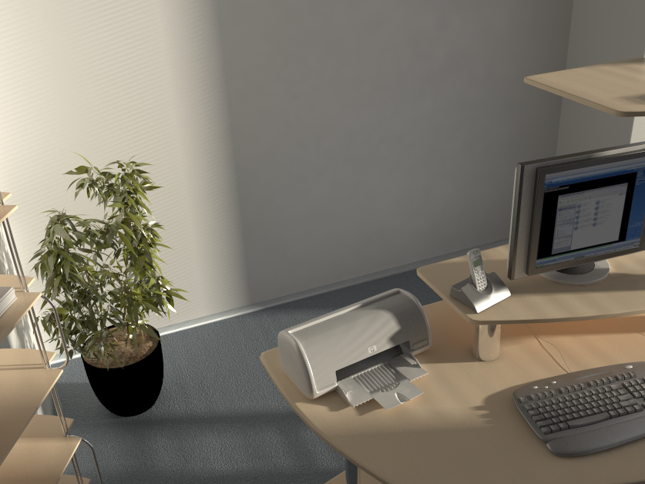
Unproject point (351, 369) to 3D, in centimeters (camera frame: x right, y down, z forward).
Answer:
(9, 37, 202)

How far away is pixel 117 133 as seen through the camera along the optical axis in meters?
3.02

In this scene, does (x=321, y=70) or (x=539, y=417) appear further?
(x=321, y=70)

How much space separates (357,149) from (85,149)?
133 centimetres

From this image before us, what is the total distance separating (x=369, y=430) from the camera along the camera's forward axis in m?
1.83

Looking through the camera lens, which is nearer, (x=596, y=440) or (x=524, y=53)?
(x=596, y=440)

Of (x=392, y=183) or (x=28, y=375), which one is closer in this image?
(x=28, y=375)

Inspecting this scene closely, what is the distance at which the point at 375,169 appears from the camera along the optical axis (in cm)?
361

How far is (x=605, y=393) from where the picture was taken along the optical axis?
1.87 metres

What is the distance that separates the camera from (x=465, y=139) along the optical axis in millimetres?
3749

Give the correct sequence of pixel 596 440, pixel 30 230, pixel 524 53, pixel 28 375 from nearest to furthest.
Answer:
pixel 596 440 < pixel 28 375 < pixel 30 230 < pixel 524 53

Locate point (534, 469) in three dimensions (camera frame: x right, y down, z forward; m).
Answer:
(0.52, 0.56, 1.69)

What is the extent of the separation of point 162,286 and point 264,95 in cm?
101

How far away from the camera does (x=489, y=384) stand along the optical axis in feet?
6.46

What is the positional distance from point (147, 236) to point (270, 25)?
43.7 inches

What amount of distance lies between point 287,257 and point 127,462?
1.32m

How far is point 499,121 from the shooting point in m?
3.79

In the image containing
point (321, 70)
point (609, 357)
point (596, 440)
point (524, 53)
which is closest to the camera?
point (596, 440)

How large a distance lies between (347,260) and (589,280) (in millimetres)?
1817

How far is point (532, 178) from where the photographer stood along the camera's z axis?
6.31ft

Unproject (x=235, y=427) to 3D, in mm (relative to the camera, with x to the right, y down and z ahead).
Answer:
(-367, 781, 2904)

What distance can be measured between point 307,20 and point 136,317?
5.03 ft

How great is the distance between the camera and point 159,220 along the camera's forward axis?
10.7ft
